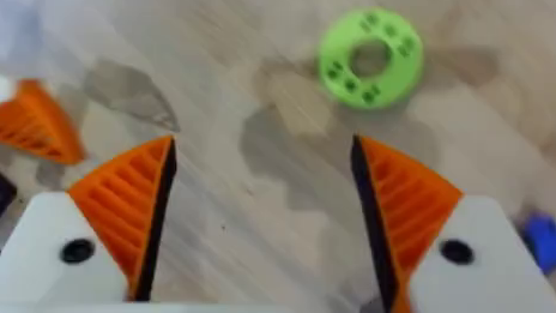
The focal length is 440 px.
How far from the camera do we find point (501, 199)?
412 mm

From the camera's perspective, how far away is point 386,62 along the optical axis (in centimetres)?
39.5

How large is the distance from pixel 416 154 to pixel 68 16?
0.358 m

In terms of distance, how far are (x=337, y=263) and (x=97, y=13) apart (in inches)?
13.28

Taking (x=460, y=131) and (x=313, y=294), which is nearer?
(x=460, y=131)

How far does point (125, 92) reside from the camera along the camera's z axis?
425mm

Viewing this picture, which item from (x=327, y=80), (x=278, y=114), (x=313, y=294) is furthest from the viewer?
(x=313, y=294)

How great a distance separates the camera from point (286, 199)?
16.96 inches

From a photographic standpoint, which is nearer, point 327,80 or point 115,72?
point 327,80

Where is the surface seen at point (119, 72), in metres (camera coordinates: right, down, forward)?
(-0.156, -0.082, 0.422)

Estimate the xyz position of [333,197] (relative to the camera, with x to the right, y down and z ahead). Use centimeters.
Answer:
(5.3, 3.9, 42.6)

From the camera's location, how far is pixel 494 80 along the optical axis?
393 mm

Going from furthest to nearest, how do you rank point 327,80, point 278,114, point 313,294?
point 313,294, point 278,114, point 327,80

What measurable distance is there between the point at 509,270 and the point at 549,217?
0.276m

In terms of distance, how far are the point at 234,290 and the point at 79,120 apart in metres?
0.234

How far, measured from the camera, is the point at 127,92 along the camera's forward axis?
425mm

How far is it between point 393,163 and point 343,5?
24.3 cm

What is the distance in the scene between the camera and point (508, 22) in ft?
1.259

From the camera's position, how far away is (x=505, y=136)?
40.1 cm

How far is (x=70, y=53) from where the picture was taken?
42.2cm

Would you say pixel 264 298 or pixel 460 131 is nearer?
pixel 460 131

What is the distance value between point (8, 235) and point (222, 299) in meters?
0.243

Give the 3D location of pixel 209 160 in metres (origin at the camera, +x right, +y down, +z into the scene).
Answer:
(-0.068, 0.003, 0.430)
